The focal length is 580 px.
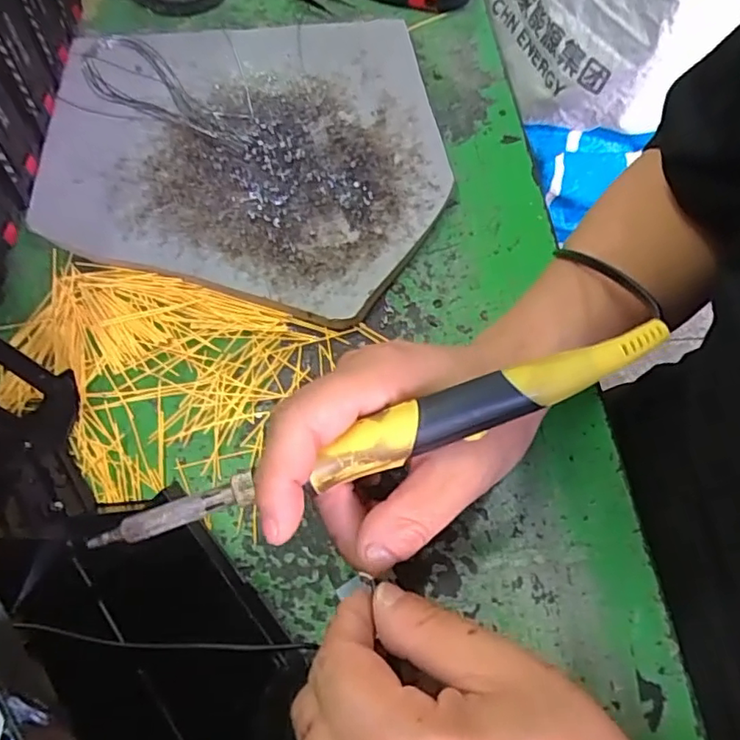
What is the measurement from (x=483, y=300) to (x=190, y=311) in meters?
0.163

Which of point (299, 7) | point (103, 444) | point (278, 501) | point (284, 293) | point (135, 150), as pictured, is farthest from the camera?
point (299, 7)

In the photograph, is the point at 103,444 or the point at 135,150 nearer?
the point at 103,444

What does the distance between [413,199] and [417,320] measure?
8.3 cm

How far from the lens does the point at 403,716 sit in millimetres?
151

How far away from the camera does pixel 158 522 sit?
205 millimetres

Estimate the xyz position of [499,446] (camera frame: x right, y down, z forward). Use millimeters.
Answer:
(47, 28, 209)

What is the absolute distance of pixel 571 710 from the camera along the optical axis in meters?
0.163

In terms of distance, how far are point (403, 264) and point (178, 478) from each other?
16.5 centimetres

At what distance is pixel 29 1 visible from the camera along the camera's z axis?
381 millimetres

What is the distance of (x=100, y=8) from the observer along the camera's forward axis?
0.503 metres

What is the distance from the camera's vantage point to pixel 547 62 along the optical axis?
1.943 feet

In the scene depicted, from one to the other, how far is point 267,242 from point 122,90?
18.9cm

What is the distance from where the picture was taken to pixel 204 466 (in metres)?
0.275

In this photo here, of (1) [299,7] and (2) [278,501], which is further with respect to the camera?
(1) [299,7]

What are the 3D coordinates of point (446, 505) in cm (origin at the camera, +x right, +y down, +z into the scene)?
(2.7, 4.8, 20.5)

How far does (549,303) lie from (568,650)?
14.8 cm

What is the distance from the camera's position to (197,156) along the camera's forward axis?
378 mm

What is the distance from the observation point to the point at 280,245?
13.23 inches

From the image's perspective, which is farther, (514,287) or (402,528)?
(514,287)

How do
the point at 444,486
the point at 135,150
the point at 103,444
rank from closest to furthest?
1. the point at 444,486
2. the point at 103,444
3. the point at 135,150

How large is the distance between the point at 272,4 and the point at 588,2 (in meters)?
0.287

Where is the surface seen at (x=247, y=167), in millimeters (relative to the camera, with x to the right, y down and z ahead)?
(-78, -128, 371)
